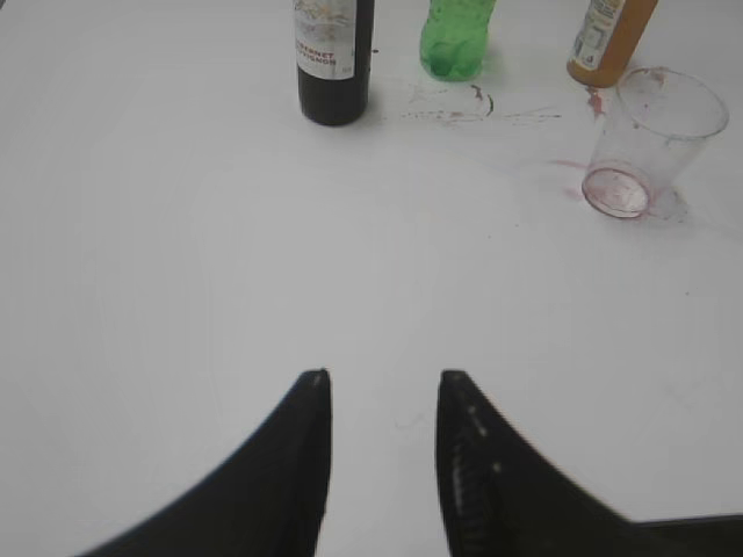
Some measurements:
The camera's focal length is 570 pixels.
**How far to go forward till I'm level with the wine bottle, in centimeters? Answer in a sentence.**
The along-axis distance from the fingertips to the wine bottle works out to 36.8 cm.

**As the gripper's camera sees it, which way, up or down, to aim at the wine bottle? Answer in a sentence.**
Per the wrist feed, pointing the jaws at the wine bottle needs a move up.

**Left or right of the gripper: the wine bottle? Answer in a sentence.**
For alignment with the wine bottle, the direction of travel is left.

